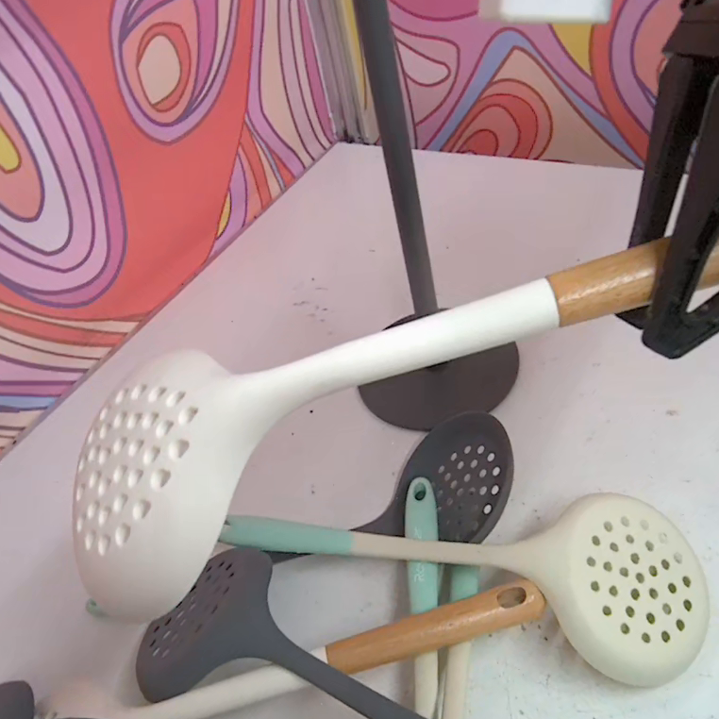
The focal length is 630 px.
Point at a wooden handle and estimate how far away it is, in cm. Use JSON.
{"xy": [506, 606], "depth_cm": 35.8}
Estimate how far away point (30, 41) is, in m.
0.565
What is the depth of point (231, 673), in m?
0.358
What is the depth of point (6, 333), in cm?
60.8
